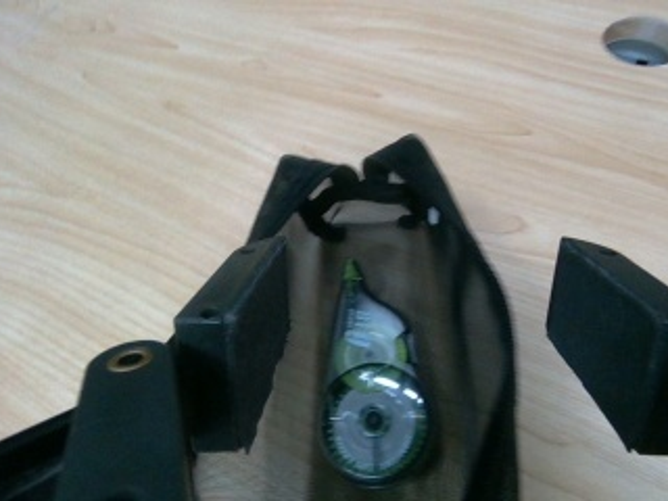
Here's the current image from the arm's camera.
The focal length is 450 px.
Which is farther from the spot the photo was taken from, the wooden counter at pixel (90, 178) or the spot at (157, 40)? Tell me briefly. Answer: The spot at (157, 40) is further.
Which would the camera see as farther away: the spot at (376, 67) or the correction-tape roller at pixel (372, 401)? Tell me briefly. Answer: The spot at (376, 67) is farther.
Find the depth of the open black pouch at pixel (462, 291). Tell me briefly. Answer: It's about 0.212 metres away.
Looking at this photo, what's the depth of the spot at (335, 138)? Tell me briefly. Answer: Maybe 0.282 metres.
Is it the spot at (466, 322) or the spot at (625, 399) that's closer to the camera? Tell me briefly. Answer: Going with the spot at (625, 399).
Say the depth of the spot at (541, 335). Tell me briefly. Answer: About 0.198 metres.
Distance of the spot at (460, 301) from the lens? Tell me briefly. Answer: Approximately 0.211 metres.
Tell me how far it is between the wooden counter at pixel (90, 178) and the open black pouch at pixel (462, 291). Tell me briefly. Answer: I'd say 0.246 metres.
